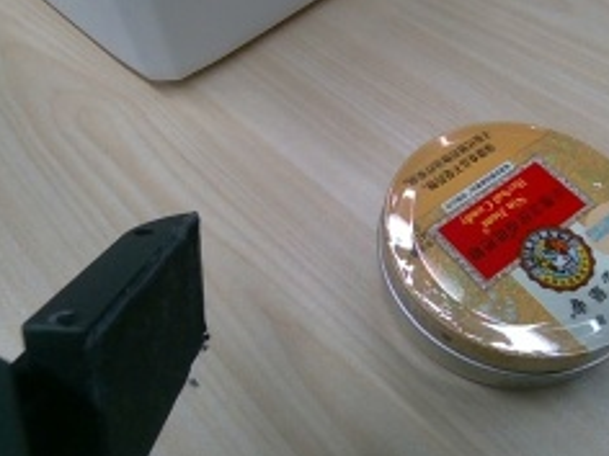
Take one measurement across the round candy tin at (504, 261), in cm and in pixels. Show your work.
Actual span: about 7.3 cm
Endpoints: (477, 381), (536, 127)
Span in pixels = sqrt((536 - 477)^2 + (381 - 127)^2) = 261 px
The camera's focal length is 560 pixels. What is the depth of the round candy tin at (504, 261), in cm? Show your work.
Distance from the camera = focal length * actual span / span in pixels = 560 * 7.3 / 261 = 15.7 cm
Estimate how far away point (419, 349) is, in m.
0.149
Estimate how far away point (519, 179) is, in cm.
15.2
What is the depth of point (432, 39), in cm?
22.0
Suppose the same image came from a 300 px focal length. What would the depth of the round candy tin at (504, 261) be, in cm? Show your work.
Distance from the camera = focal length * actual span / span in pixels = 300 * 7.3 / 261 = 8.4 cm
